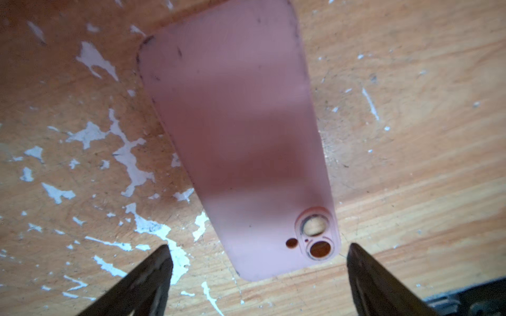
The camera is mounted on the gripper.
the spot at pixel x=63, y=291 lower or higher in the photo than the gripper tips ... lower
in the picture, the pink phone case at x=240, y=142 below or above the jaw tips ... above
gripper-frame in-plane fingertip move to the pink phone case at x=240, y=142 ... left: 1cm / up: 5cm
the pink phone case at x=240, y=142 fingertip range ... 6cm
